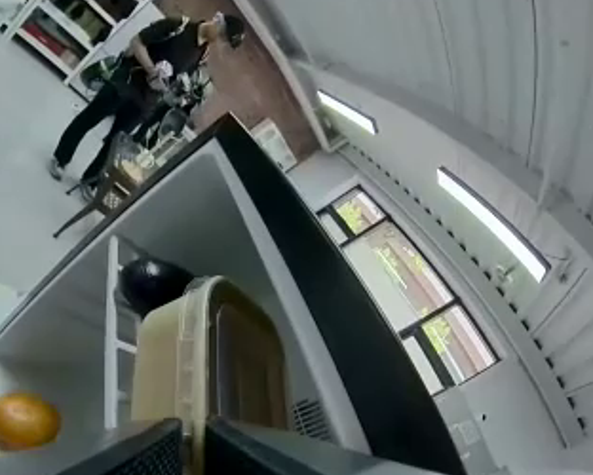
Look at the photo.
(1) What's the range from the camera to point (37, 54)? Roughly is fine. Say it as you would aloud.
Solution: Two hundred thirty centimetres
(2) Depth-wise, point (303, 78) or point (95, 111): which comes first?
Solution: Point (95, 111)
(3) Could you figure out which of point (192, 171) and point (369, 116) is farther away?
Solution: Point (369, 116)
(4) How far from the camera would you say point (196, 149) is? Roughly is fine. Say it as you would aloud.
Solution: Twenty-one centimetres
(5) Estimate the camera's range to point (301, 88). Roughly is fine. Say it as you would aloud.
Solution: Four hundred forty-six centimetres
